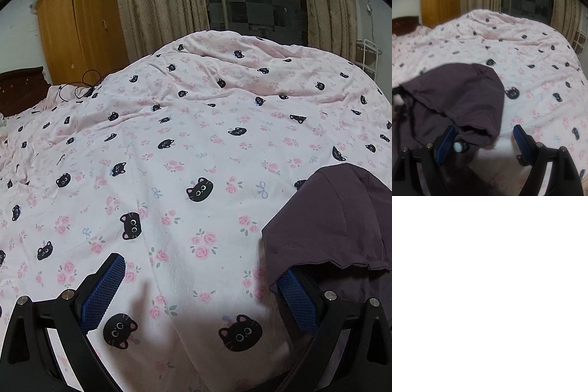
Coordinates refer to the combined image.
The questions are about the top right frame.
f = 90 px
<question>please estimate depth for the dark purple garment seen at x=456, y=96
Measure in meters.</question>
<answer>about 0.147 m</answer>
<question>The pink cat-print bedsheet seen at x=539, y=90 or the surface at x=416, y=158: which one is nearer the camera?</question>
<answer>the surface at x=416, y=158</answer>
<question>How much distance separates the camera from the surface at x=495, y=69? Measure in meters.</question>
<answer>about 0.244 m</answer>
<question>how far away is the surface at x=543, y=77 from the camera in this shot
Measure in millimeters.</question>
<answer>about 243 mm</answer>
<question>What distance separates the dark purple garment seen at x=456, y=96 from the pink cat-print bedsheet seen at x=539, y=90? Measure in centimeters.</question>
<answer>about 18.7 cm</answer>
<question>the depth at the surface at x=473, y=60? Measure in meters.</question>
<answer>about 0.275 m</answer>
